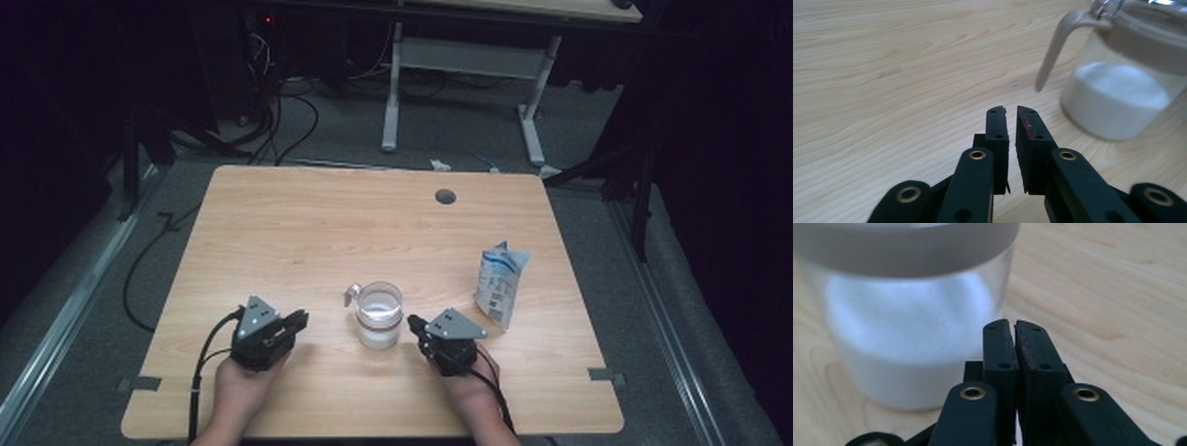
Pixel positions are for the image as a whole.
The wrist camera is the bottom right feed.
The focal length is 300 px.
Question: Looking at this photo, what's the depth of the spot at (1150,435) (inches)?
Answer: Roughly 5.6 inches.

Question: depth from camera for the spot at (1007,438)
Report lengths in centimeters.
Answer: Roughly 8.1 centimeters.

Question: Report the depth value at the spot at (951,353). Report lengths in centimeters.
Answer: Roughly 11.7 centimeters.

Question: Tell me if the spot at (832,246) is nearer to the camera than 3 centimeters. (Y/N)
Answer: N.

